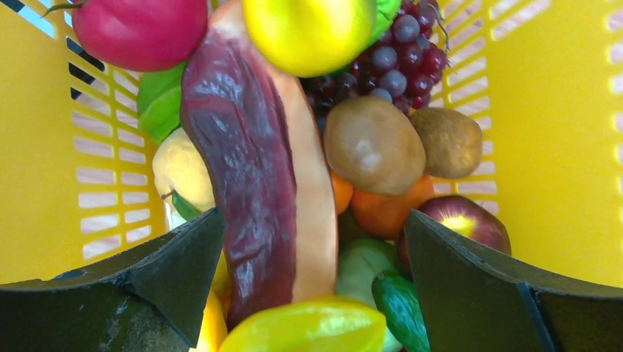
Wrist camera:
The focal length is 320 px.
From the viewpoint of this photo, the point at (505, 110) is 21.5cm away.
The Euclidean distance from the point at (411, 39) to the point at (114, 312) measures 25.1cm.
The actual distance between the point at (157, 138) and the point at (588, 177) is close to 28.0cm.
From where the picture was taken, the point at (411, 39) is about 24.3cm away.
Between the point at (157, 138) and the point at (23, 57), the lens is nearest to the point at (23, 57).
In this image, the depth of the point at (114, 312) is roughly 6.7cm.
